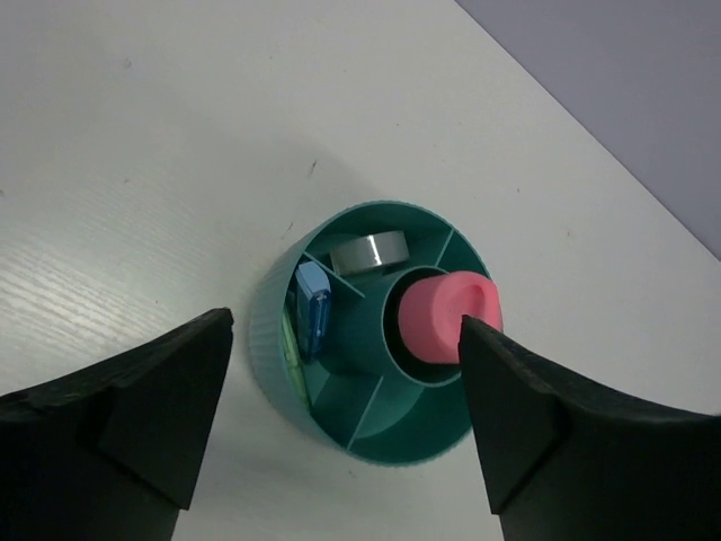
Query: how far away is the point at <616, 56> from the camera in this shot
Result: 448 mm
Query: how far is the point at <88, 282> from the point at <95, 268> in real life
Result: 9 mm
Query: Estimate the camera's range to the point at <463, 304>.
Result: 197 mm
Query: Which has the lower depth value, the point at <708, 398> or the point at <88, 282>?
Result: The point at <88, 282>
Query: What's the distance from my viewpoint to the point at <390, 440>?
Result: 282 mm
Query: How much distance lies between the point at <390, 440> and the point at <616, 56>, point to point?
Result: 441 mm
